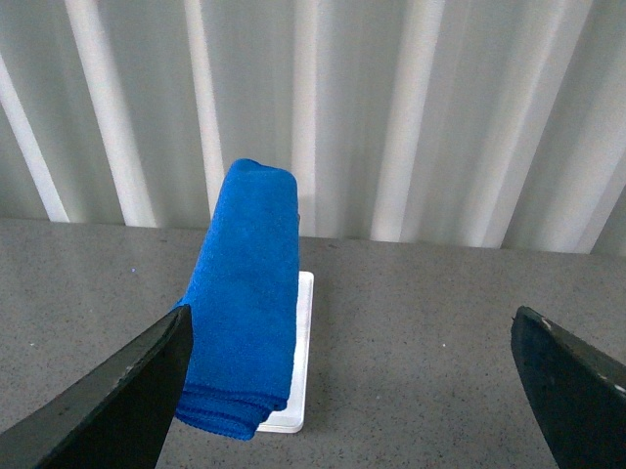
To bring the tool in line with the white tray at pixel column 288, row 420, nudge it left.
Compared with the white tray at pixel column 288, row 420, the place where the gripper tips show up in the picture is higher.
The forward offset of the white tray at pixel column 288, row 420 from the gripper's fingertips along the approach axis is 16.2 centimeters.
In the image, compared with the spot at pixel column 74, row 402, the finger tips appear higher.
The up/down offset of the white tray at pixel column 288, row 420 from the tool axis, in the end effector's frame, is 27.1 centimeters down.
